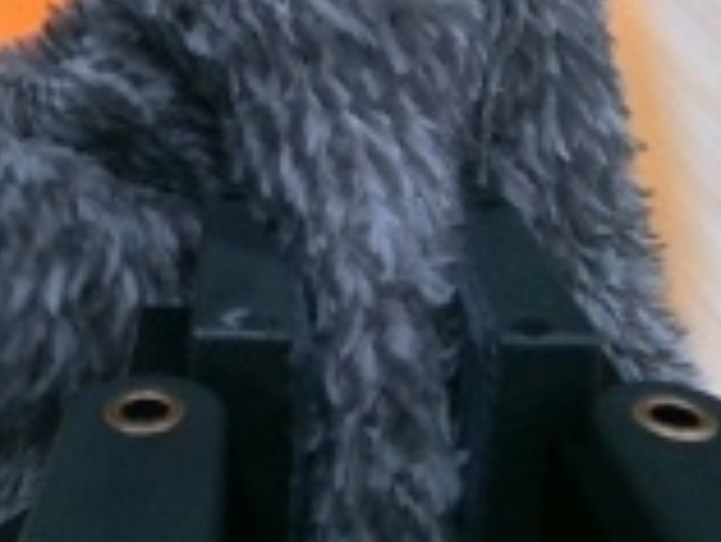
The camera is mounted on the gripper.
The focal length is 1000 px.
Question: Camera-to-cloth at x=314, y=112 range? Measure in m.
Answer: 0.086 meters.

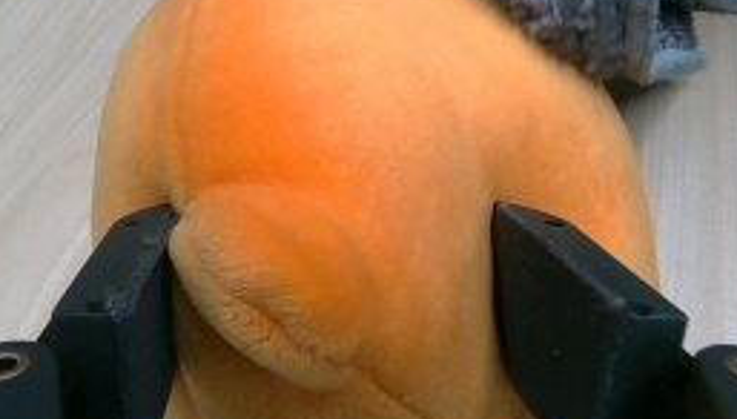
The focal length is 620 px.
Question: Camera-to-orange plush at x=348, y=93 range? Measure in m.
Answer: 0.087 meters.

